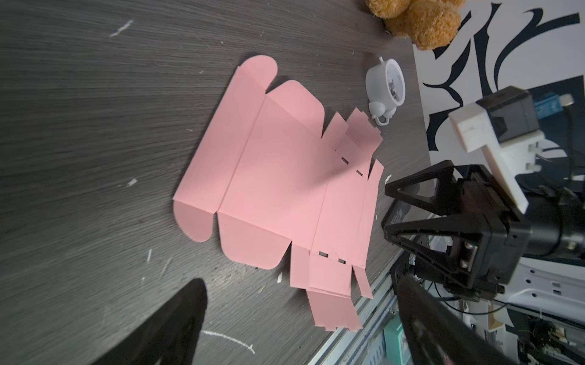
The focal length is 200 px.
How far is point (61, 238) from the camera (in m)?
0.138
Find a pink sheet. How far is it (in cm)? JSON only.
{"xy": [287, 184], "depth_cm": 26.4}
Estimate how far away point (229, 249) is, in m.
0.206
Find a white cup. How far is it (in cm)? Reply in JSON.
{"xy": [384, 79], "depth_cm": 37.6}
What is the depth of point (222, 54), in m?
0.218
